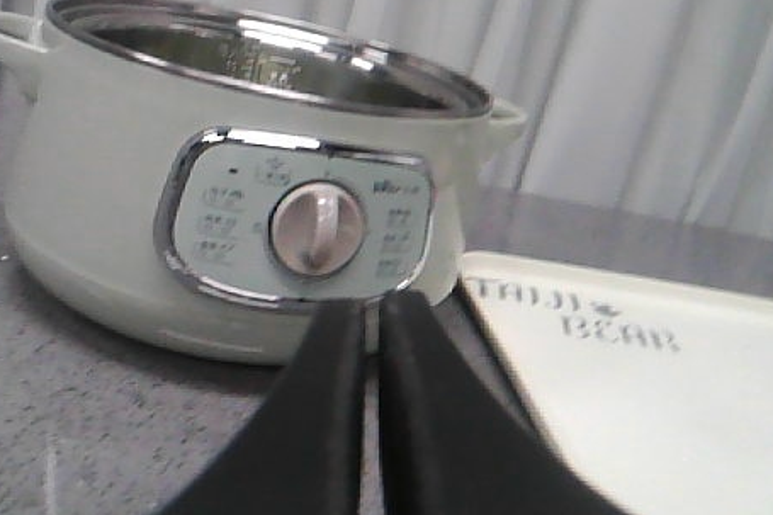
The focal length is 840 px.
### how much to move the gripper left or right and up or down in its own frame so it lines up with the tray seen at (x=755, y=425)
right: 214 mm, down: 238 mm

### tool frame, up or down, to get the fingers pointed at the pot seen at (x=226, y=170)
down

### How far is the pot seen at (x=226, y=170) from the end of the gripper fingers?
230 mm

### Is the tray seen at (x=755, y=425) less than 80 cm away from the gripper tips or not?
yes

